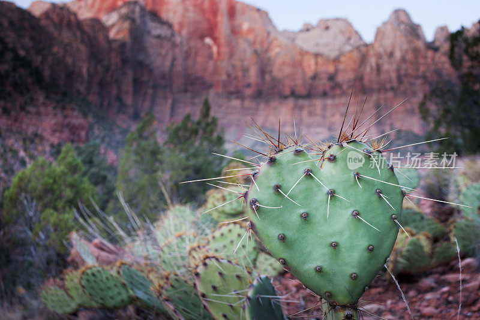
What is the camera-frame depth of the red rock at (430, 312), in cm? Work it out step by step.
Opposite edges: (421, 312), (438, 310)
True span across the view: about 2.5 cm
Apparent span = sqrt((438 - 421)^2 + (312 - 310)^2) = 17 px
Focal length: about 430 px
Distance from the camera = focal length * true span / apparent span = 430 * 2.5 / 17 = 63.2 cm
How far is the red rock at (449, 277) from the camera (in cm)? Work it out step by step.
Opposite edges: (441, 278), (459, 277)
True span across the view: about 3.3 cm
Apparent span = sqrt((459 - 441)^2 + (278 - 277)^2) = 18 px
Distance from the camera = focal length * true span / apparent span = 430 * 3.3 / 18 = 78.8 cm
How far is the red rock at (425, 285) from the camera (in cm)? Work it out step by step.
Opposite edges: (417, 285), (436, 285)
True span across the view: about 3.5 cm
Apparent span = 436 - 417 = 19 px
Distance from the camera = focal length * true span / apparent span = 430 * 3.5 / 19 = 79.2 cm
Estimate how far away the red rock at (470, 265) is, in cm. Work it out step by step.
Opposite edges: (459, 264), (479, 264)
True span across the view: about 4.1 cm
Apparent span = 479 - 459 = 20 px
Distance from the camera = focal length * true span / apparent span = 430 * 4.1 / 20 = 88.1 cm
